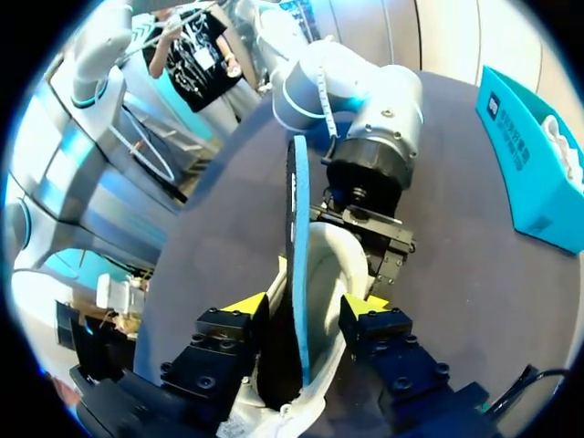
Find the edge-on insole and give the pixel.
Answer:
[297,227]

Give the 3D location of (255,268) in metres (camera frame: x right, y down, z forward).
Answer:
(-0.070, 0.063, 0.261)

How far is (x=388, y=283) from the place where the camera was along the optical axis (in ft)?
0.555

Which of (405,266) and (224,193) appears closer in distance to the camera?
(405,266)

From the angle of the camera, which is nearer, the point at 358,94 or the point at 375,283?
the point at 375,283

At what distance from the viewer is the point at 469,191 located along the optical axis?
21.5 cm

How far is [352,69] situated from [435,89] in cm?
38.8

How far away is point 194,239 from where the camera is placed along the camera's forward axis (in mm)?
323

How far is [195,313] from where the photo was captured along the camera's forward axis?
0.253 m

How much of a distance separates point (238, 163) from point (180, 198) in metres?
0.970

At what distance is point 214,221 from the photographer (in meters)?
0.327

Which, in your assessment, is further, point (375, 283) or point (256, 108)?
point (256, 108)

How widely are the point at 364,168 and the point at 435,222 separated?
0.162 m

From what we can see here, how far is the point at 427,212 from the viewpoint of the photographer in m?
0.226

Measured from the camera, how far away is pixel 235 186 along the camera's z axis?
0.351m

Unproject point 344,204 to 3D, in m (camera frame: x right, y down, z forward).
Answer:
(0.042, -0.021, 0.201)

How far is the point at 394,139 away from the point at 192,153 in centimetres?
225.5

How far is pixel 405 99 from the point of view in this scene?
19.0 centimetres
